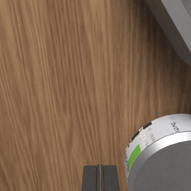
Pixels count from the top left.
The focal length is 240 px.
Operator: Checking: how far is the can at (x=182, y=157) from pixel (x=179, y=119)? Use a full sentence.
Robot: Pixel (x=179, y=119) lies at a distance from the can at (x=182, y=157) of about 2.7 centimetres.
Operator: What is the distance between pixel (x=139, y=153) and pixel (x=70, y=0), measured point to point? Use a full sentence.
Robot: The actual distance between pixel (x=139, y=153) and pixel (x=70, y=0) is close to 11.3 centimetres.
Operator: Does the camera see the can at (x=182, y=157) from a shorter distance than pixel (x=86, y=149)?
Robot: yes
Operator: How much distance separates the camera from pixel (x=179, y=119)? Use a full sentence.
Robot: The depth at pixel (x=179, y=119) is 17.1 centimetres.
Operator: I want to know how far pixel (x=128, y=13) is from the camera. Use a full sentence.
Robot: The depth of pixel (x=128, y=13) is 15.8 centimetres.
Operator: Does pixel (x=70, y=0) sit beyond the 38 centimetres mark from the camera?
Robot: no
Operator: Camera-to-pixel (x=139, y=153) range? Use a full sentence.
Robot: The depth at pixel (x=139, y=153) is 16.4 centimetres.
